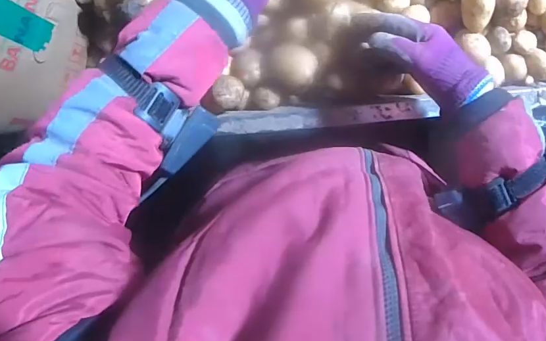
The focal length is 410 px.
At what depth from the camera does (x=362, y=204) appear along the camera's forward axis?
25.6cm

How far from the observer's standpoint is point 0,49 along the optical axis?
1.239 ft

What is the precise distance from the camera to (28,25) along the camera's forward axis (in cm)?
40.1

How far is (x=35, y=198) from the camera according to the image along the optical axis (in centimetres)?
24.4

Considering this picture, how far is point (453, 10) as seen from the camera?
1.418 ft

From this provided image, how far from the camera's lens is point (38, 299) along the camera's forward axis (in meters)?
0.199

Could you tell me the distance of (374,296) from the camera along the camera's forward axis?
0.609ft

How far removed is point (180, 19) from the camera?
31.8cm

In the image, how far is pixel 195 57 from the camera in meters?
0.333
